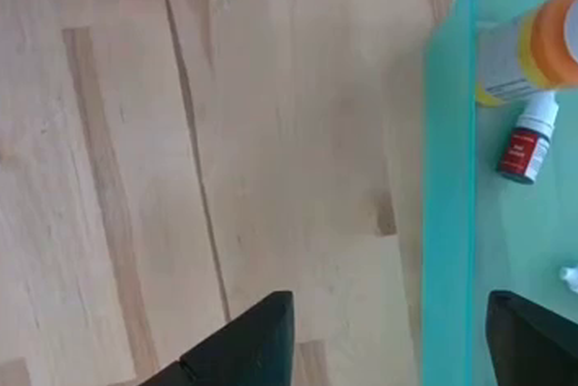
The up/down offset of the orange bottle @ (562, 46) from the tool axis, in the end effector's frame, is 51 mm up.
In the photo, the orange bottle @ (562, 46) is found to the right of the gripper.
